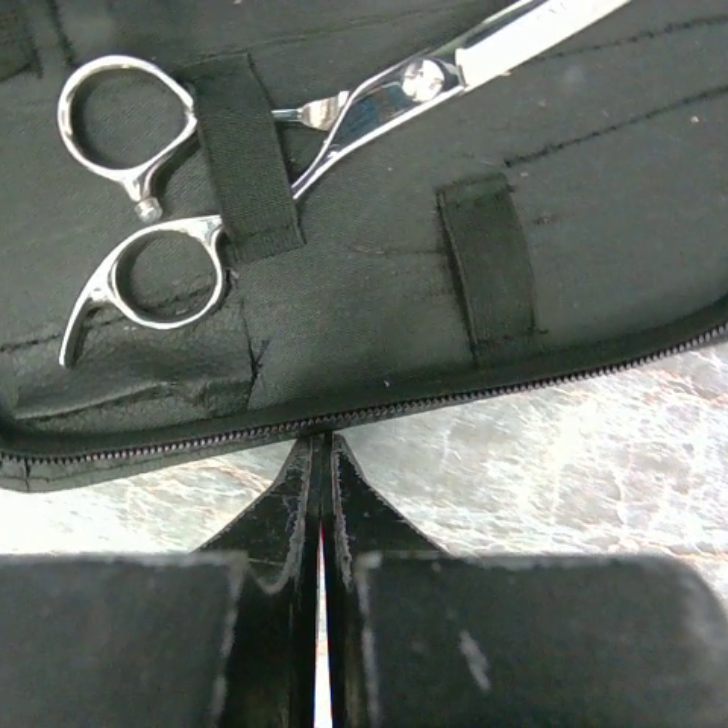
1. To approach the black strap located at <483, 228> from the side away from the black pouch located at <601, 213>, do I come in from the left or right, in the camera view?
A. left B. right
A. left
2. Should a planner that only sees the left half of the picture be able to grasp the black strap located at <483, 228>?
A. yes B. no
B. no
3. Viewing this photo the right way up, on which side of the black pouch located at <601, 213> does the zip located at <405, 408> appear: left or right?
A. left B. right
A. left
